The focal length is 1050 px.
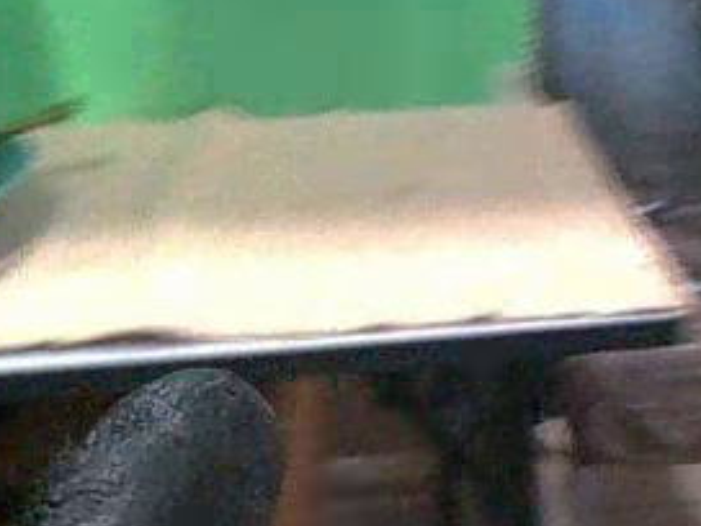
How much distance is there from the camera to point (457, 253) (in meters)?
0.53

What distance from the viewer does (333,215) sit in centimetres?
59.0

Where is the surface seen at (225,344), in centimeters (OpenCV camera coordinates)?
(-5.4, 3.6, 47.0)

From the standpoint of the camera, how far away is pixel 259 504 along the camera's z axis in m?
0.10

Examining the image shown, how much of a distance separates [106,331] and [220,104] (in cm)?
32.1

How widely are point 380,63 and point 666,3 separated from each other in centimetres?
34.5

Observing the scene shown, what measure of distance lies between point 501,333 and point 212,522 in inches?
15.17

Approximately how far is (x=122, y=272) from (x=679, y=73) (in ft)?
2.06

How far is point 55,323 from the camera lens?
499 millimetres

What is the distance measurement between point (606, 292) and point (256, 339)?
16.1cm

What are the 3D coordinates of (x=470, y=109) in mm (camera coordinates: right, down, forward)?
(87, -109, 761)

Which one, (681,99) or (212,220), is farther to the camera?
(681,99)

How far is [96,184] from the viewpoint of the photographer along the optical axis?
2.176ft

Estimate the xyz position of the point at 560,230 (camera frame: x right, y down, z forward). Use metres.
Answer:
(0.110, -0.017, 0.548)

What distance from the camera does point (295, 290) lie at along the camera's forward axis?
51.0 cm

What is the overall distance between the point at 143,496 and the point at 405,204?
1.730 ft

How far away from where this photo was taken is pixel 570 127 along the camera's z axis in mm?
712

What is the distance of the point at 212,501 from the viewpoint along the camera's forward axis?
0.284ft

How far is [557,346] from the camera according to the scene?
46.7cm
